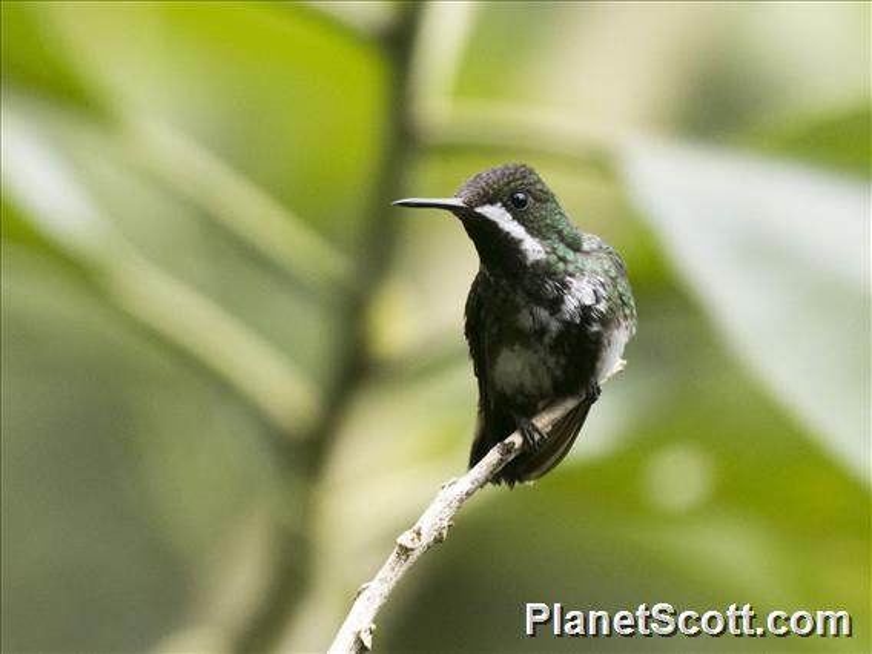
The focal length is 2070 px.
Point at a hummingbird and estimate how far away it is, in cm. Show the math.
Position in the image: (535, 315)
Opposite edges: (519, 165), (550, 469)
Apparent size = sqrt((550 - 519)^2 + (469 - 165)^2) = 306 px
True size: about 5.5 cm
Depth = focal length * true size / apparent size = 2070 * 5.5 / 306 = 37.2 cm
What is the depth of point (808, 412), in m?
0.413
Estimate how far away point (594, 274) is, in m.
0.379
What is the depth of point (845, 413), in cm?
41.4
